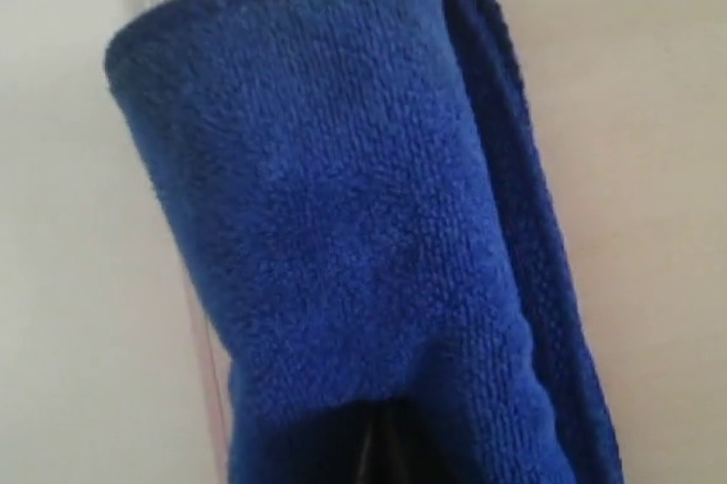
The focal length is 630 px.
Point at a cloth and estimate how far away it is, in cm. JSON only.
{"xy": [337, 149], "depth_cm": 10.8}
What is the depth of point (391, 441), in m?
0.105
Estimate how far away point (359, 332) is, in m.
0.111
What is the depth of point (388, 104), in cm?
10.7
